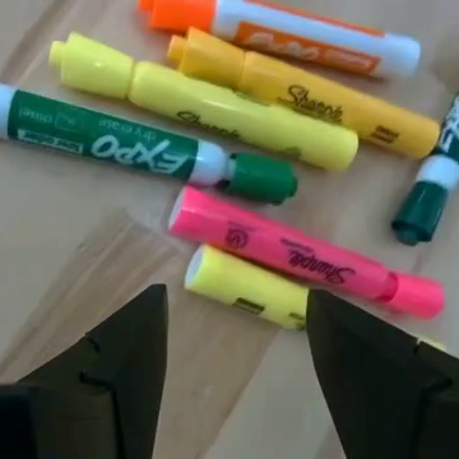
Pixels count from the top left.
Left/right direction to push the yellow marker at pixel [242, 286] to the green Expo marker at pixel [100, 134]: left.
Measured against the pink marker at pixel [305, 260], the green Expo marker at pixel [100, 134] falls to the left in the image.
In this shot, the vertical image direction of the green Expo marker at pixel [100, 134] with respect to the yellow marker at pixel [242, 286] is up.
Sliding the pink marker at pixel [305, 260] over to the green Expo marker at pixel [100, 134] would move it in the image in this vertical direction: up.
